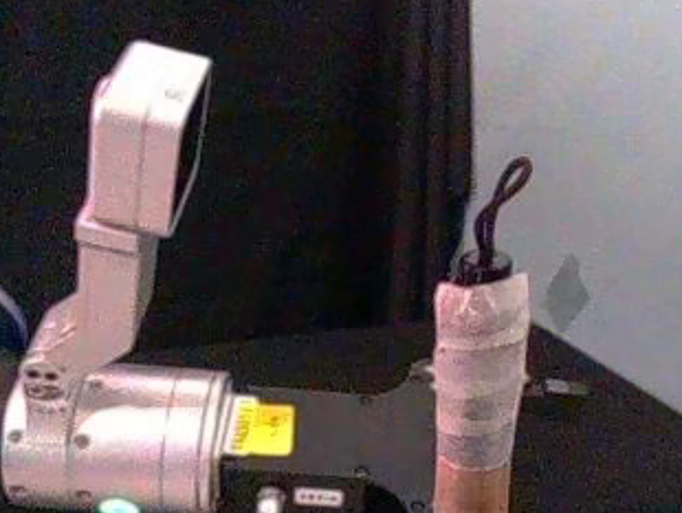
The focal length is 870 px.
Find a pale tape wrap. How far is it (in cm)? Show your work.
Location: (485, 320)
Edges: (433, 369), (524, 372)
Size in the image = sqrt((524 - 433)^2 + (372 - 369)^2) = 91 px
Actual size ≈ 1.3 cm
Distance = focal length * actual size / size in the image = 870 * 1.3 / 91 = 12.4 cm
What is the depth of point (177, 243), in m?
0.893
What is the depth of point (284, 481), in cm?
31.8
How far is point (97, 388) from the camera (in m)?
0.313
